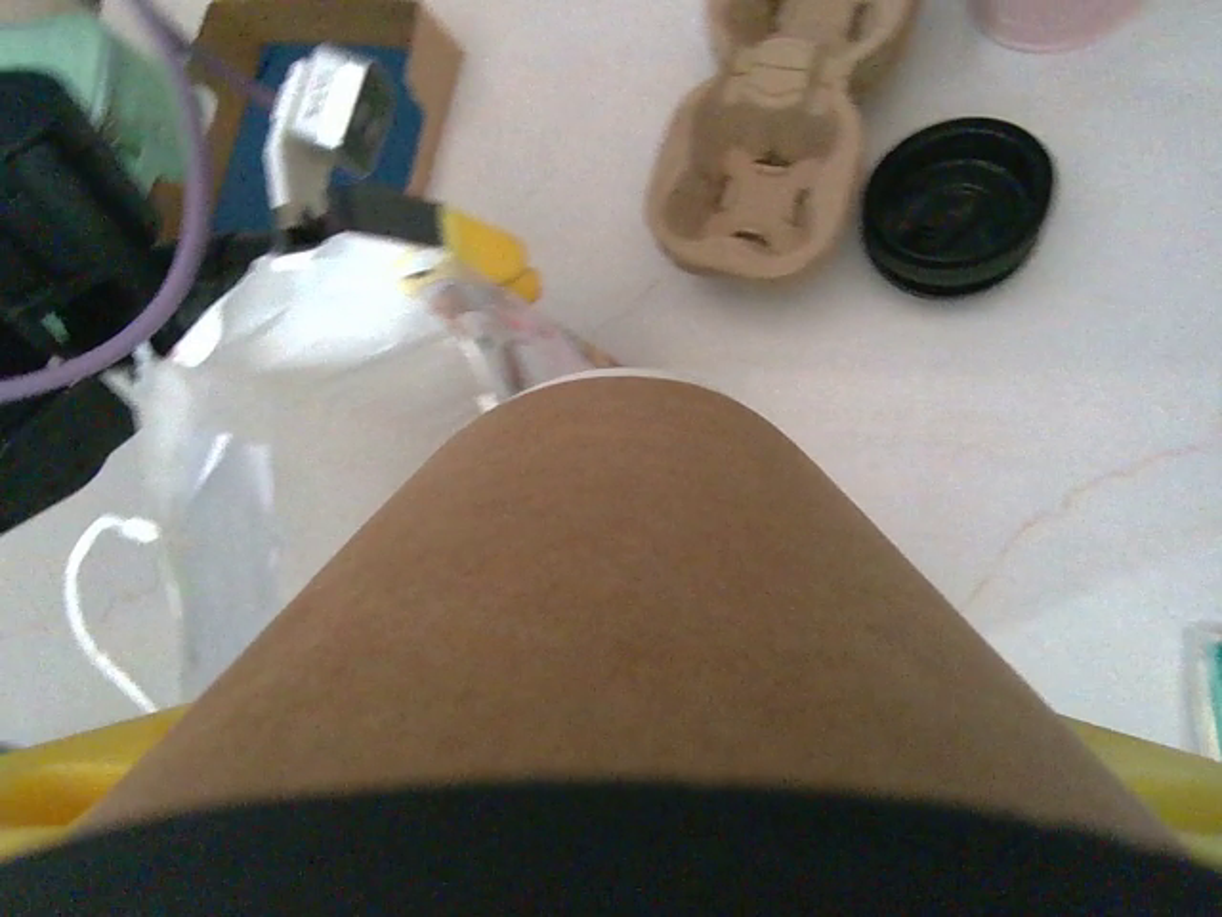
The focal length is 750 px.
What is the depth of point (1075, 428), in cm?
38.4
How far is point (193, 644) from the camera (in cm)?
23.2
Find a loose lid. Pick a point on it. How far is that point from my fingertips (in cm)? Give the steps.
Where the fingertips would meet: pixel (618, 726), depth ≈ 9.4 cm
Loose lid: pixel (955, 201), depth ≈ 39.3 cm
Forward = object depth - fingertip depth = 39.3 - 9.4 = 29.9 cm
Right of the fingertips ≈ 18.2 cm
Down from the fingertips ≈ -16.9 cm
Total distance = sqrt(forward^2 + right^2 + down^2) = sqrt(29.9^2 + 18.2^2 + (-16.9)^2) = 38.9 cm
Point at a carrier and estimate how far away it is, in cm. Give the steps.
Position in the image: (764, 134)
Edges: (684, 98), (859, 153)
Size in pixels = sqrt((859 - 684)^2 + (153 - 98)^2) = 183 px
Real size ≈ 10.0 cm
Depth = focal length * real size / size in pixels = 750 * 10.0 / 183 = 41.0 cm
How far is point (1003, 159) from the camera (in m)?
0.383
